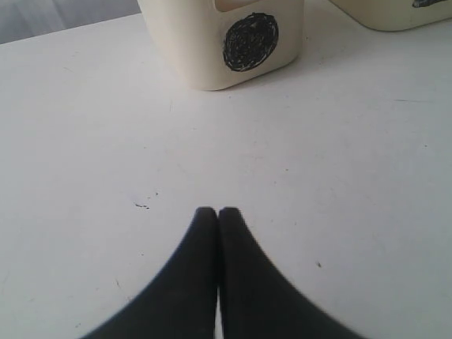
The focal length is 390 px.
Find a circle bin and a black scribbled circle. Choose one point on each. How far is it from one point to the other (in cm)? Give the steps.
Circle bin: pixel (221, 42), depth ~ 41.8 cm
Black scribbled circle: pixel (250, 40), depth ~ 43.0 cm
Difference across the image ~ 3.3 cm
Depth difference = 43.0 - 41.8 = 1.2 cm
Distance = sqrt(difference across the image**2 + depth difference**2) = sqrt(3.3**2 + 1.2**2) = 3.5 cm
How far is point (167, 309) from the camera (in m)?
0.07
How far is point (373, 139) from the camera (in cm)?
36.1
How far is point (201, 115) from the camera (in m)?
0.44
